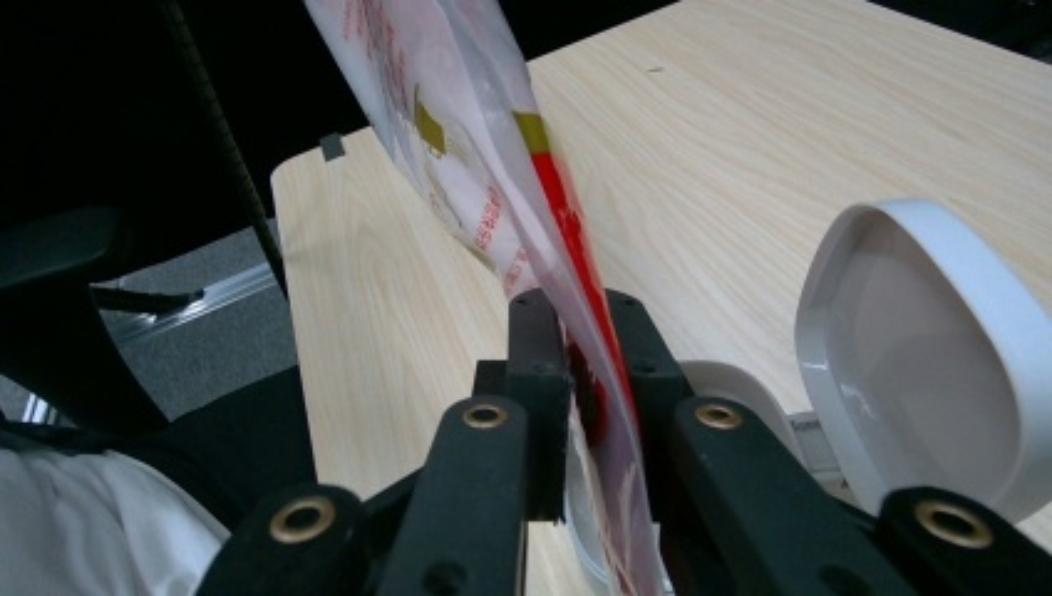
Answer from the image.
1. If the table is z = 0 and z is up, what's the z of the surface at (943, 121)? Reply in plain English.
It's 0.0 cm up.
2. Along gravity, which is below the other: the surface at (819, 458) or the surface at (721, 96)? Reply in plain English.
The surface at (721, 96) is lower.
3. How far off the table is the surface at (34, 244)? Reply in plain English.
Its height is 6.6 cm.
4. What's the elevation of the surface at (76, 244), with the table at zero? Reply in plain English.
Its height is 6.3 cm.
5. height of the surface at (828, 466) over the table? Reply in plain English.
Its height is 9.9 cm.
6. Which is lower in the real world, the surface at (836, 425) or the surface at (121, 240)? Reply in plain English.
It's the surface at (121, 240).
